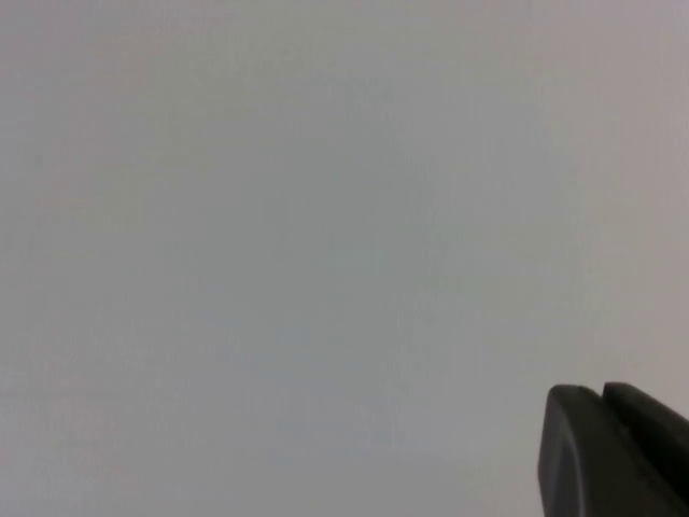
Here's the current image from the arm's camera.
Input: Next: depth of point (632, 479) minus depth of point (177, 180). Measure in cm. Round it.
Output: Around -35 centimetres
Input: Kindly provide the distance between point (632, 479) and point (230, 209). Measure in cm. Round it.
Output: Around 37 centimetres
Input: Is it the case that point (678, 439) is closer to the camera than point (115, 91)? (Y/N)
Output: Y
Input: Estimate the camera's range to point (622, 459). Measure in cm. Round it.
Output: Around 8 centimetres
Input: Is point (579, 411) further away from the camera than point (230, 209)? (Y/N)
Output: N
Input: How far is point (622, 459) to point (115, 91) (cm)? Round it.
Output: Around 42 centimetres
